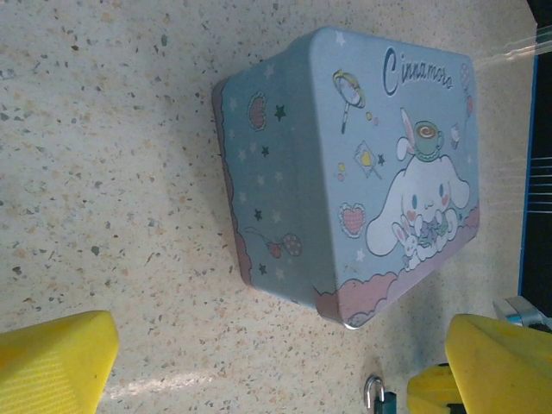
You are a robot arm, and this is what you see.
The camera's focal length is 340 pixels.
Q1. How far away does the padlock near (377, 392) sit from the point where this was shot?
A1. Roughly 300 millimeters from the viewpoint.

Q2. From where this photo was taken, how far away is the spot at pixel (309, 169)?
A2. Maybe 140 millimeters.

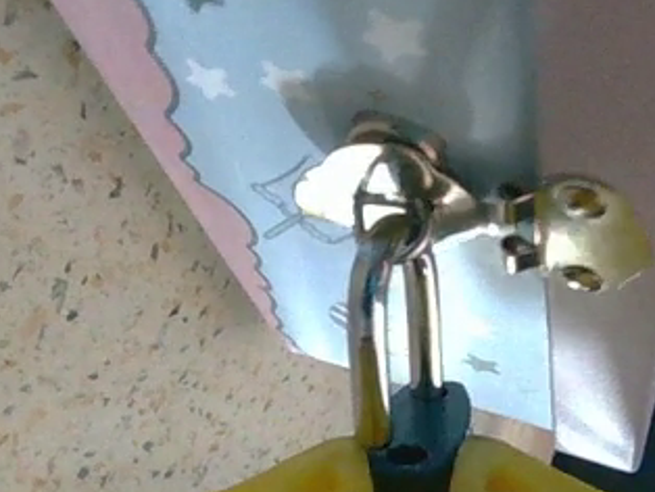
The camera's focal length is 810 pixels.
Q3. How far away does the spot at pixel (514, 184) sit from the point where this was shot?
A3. Roughly 87 millimeters from the viewpoint.

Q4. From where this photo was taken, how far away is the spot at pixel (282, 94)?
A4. Maybe 91 millimeters.

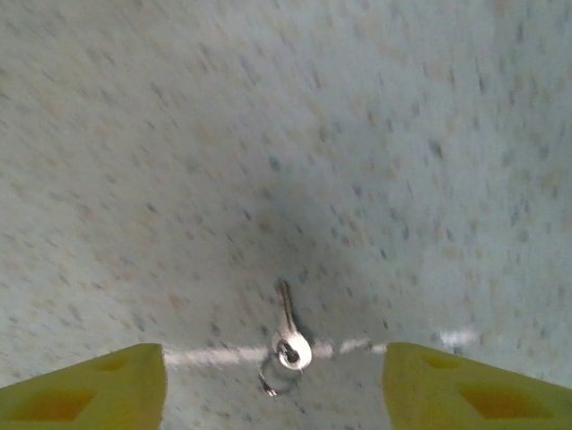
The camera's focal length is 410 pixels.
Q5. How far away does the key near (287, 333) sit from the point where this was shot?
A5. Roughly 144 millimeters from the viewpoint.

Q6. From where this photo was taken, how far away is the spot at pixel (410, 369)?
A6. Maybe 79 millimeters.

